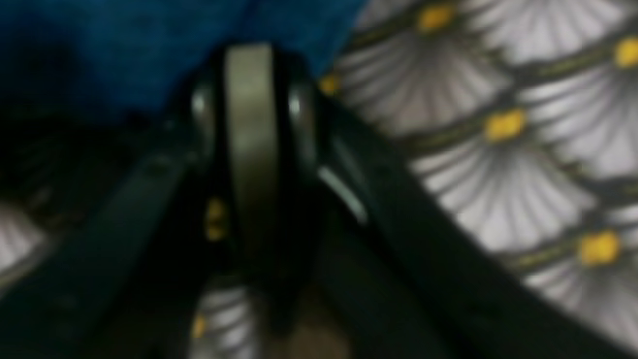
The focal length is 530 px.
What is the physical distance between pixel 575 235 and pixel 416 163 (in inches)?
1.27

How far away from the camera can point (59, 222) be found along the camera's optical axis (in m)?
0.120

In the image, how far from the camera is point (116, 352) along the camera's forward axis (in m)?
0.061

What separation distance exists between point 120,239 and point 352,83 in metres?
0.063

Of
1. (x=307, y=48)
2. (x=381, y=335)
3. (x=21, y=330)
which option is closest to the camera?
(x=21, y=330)

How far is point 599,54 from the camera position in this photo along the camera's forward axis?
107 mm

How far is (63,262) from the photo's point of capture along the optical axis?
63 mm

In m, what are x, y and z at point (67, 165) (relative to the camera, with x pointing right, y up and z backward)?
(-0.059, 0.003, -0.120)

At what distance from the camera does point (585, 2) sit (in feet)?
0.353

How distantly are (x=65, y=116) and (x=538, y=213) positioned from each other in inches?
4.16

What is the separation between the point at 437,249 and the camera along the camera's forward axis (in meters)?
0.069

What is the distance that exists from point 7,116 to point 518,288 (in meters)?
0.117

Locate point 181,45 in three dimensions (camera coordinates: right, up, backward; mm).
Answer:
(-25, 24, -93)

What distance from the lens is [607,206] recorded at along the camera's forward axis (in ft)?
0.351

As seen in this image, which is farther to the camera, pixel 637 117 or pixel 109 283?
pixel 637 117

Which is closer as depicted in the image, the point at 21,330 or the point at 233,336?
the point at 21,330

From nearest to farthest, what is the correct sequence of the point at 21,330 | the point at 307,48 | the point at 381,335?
the point at 21,330, the point at 381,335, the point at 307,48

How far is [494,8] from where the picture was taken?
11.0 centimetres

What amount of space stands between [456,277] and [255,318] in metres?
0.060

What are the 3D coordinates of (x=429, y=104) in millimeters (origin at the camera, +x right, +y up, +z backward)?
(23, 16, -112)

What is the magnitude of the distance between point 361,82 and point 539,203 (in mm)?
42

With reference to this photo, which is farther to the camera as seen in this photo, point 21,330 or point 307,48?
point 307,48

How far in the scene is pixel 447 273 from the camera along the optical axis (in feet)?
0.214
